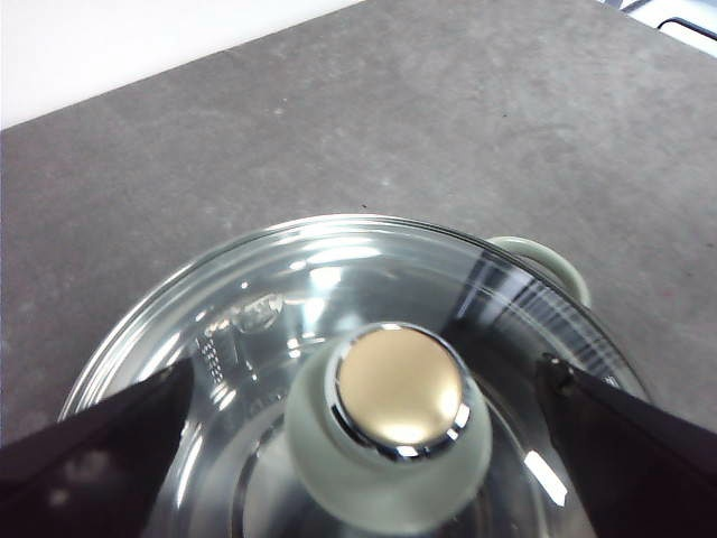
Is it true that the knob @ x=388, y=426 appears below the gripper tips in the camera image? Yes.
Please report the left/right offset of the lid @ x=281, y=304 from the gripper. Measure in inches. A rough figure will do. 2 inches to the left, more or less.
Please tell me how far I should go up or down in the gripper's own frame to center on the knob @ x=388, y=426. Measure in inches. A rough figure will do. The gripper should go 1 inch down.
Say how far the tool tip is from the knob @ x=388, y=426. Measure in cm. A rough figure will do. Around 3 centimetres to the knob @ x=388, y=426.
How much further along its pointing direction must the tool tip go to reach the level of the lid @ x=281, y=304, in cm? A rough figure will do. 13 centimetres in the pointing direction.
